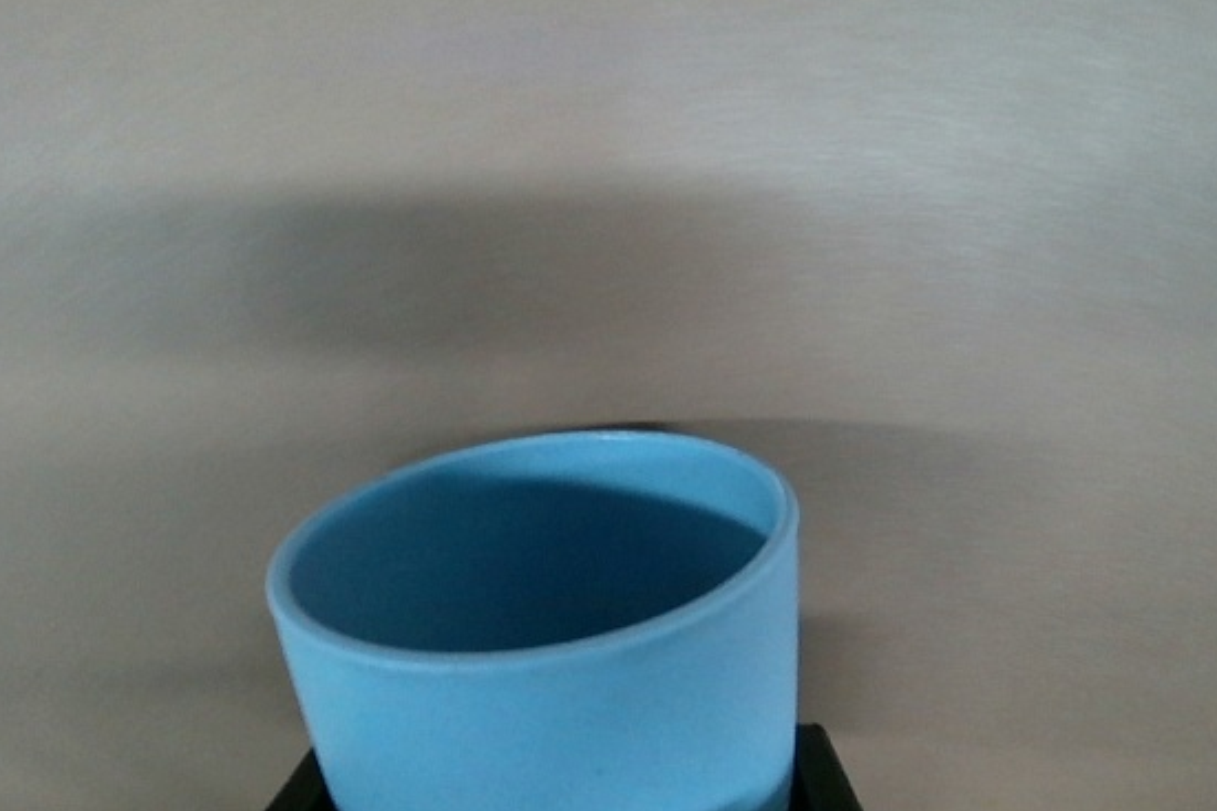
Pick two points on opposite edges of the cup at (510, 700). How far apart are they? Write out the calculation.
Physical span ≈ 6.6 cm
Endpoints: (299, 700), (794, 700)
Span in the image = 794 - 299 = 495 px
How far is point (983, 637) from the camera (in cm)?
17.9
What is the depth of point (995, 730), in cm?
18.4
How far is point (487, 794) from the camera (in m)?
0.099
